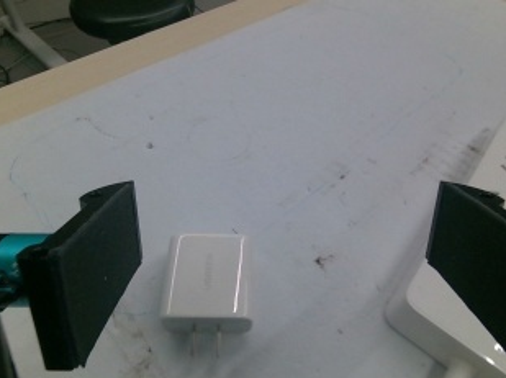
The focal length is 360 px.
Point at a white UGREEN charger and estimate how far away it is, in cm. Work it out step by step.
Location: (205, 306)
Edges: (206, 234), (206, 333)
Size in the image = 333 - 234 = 99 px
Actual size ≈ 5.2 cm
Depth = focal length * actual size / size in the image = 360 * 5.2 / 99 = 18.9 cm
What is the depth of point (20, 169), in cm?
25.9
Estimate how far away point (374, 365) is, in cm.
19.2
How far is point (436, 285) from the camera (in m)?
0.189
